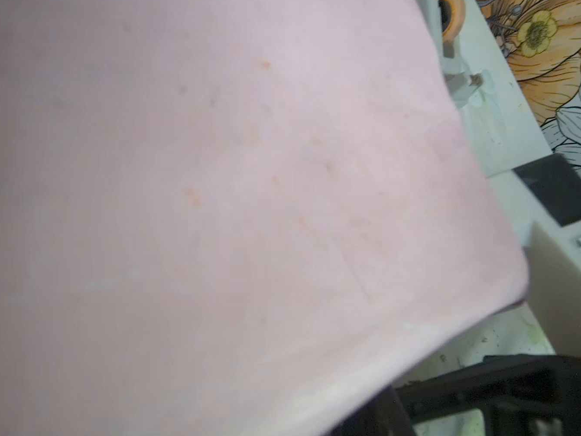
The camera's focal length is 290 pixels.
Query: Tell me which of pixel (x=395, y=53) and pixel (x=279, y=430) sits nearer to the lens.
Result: pixel (x=279, y=430)
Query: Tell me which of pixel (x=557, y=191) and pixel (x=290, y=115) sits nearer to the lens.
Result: pixel (x=290, y=115)
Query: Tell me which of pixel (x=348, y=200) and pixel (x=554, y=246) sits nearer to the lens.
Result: pixel (x=348, y=200)
